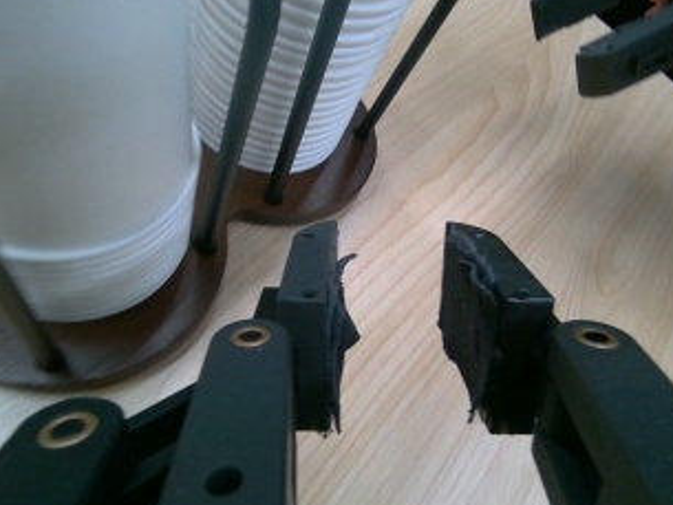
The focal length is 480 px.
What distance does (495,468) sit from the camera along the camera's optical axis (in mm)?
196

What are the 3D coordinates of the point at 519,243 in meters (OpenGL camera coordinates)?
(0.101, 0.005, -0.262)

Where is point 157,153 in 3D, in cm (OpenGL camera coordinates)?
(-4.3, 2.4, -11.7)

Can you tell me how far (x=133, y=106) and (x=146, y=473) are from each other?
7.2 cm

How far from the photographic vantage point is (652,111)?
38.4 centimetres

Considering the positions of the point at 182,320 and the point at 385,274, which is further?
the point at 385,274

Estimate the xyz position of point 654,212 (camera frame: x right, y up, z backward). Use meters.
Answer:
(0.215, 0.027, -0.319)

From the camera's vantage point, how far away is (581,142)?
32.8 centimetres

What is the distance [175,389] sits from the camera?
0.17 m

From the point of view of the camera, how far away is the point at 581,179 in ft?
1.01

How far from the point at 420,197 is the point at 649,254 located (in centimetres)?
16.1

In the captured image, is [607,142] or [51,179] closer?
[51,179]

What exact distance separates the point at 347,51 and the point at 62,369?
139 millimetres

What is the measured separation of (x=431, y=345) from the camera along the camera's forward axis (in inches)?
8.40

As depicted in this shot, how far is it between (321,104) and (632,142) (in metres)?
0.28

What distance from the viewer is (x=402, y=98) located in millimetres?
286

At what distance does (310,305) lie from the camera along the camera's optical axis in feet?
0.25

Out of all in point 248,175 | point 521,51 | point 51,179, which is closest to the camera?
point 51,179

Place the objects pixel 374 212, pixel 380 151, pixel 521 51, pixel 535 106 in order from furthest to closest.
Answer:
pixel 521 51 → pixel 535 106 → pixel 380 151 → pixel 374 212

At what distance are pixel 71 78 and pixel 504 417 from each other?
95mm

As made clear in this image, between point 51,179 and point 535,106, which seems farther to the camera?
point 535,106

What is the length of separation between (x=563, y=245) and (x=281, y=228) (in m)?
0.17

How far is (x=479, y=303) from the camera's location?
7.9 cm
